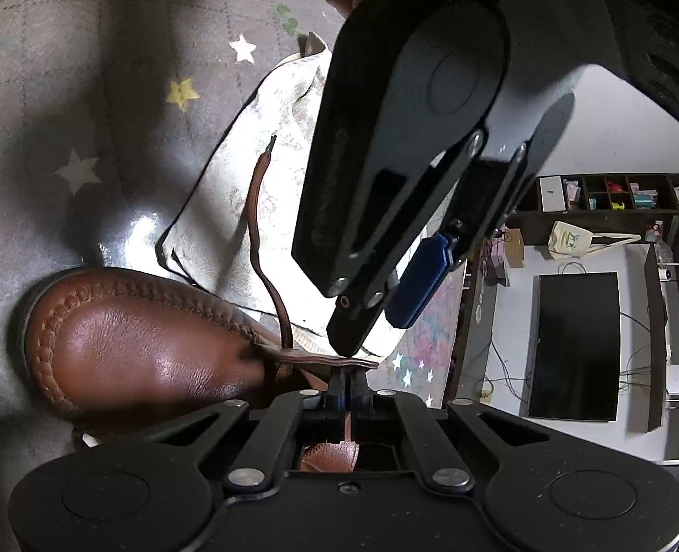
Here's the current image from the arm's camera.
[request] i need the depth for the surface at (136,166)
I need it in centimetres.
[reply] 15.1 centimetres
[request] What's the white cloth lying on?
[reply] The white cloth is lying on a grey surface with a star pattern.
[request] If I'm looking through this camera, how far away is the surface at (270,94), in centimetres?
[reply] 22.3 centimetres
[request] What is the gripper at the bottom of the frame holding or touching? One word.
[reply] Shoelace
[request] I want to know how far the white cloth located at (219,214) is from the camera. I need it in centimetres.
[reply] 19.4 centimetres
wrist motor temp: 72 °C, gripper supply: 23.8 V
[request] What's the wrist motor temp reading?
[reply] 72 °C
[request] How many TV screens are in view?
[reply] There is one TV screen in view.
